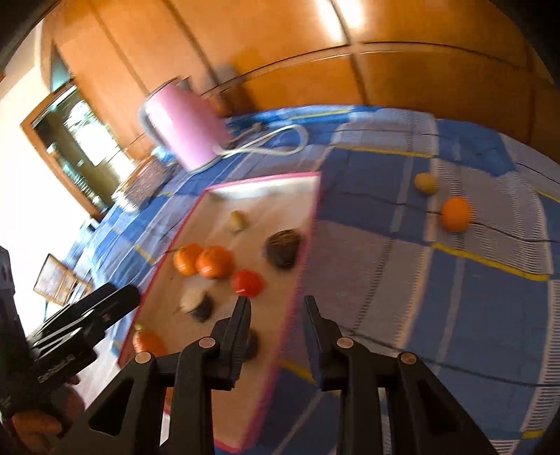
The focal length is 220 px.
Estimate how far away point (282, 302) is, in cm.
19.4
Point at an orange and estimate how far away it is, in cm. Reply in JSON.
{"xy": [455, 210], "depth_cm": 15.5}
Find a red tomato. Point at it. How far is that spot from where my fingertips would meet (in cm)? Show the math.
Where the fingertips would meet: at (276, 303), depth ≈ 12.9 cm
Red tomato: at (247, 283), depth ≈ 19.8 cm
Ahead = object depth − fingertip depth = 19.8 − 12.9 = 6.9 cm
Right of the fingertips ≈ -2.6 cm
Down from the fingertips ≈ 0.0 cm
Straight-line distance = √(ahead² + right² + down²) = √(6.9² + (-2.6)² + 0.0²) = 7.4 cm
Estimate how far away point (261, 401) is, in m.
0.121
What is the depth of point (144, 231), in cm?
43.2
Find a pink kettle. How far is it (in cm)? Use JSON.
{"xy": [175, 117], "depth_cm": 38.1}
